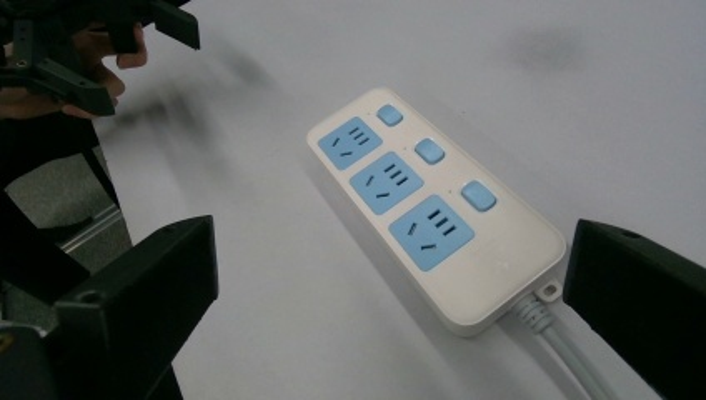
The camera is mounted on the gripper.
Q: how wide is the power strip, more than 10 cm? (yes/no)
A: No
